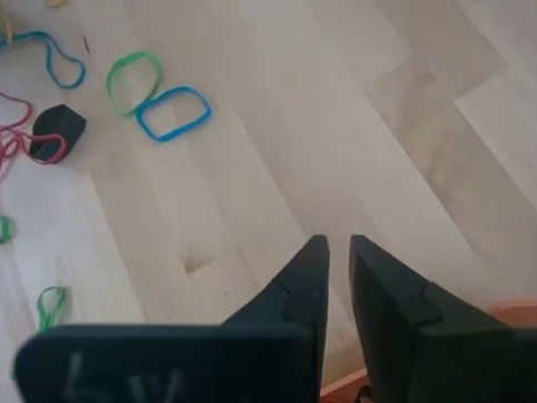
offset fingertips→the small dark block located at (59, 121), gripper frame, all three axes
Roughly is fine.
left: 22 cm / up: 1 cm / forward: 22 cm

